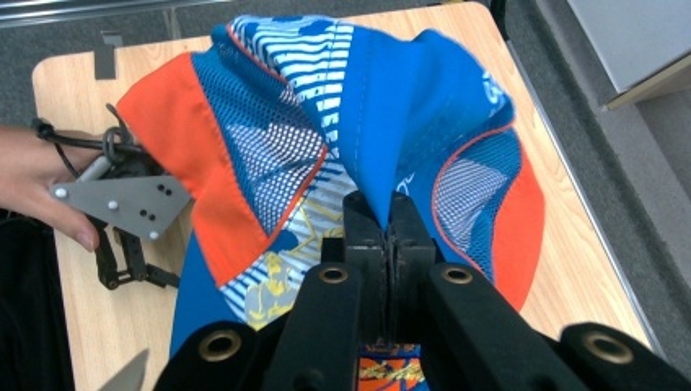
Estimate how far from the lens the surface at 465,23 is. Measure in millimeters.
516 millimeters
Hey, which is nearer the camera, the surface at 618,261 or the surface at 129,298?
the surface at 129,298
Tell me the distance from the viewpoint to the surface at 649,176. Measure in millimeters.
1241 millimeters
So how far is the surface at 48,79 from the surface at 129,298? Measure in millimeters.
260 millimeters
Is the distance from the camera to the surface at 48,79 greater than the distance to the surface at 607,225? Yes or no?
no
Based on this photo, what's the distance between the surface at 607,225 and the surface at 263,197? Measure in millimeters.
1376 millimeters
Give the 3D distance separating the surface at 465,23 and the surface at 649,176. Measure in millimeters.
1170 millimeters
